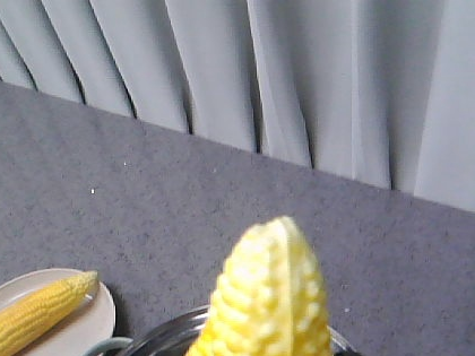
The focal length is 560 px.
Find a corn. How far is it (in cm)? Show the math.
Pixel: (0, 336)
Endpoints: (12, 305), (34, 340)
Size in pixels = √((34 - 12)² + (340 - 305)²) = 41 px
Physical size ≈ 4.5 cm
Depth = focal length · physical size / size in pixels = 560 · 4.5 / 41 = 61.5 cm
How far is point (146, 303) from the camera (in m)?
0.655
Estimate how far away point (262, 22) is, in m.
0.622
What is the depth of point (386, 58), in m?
0.592
